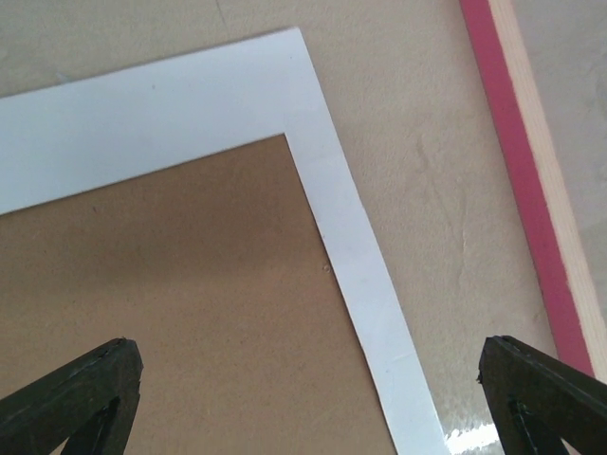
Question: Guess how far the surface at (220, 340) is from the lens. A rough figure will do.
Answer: Looks like 168 mm.

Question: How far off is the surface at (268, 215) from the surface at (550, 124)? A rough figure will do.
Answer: roughly 172 mm

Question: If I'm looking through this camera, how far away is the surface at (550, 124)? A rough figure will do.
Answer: 213 mm.

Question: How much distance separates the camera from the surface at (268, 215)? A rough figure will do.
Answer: 178 mm from the camera.

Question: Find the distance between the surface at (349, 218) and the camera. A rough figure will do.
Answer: Somewhere near 183 mm.

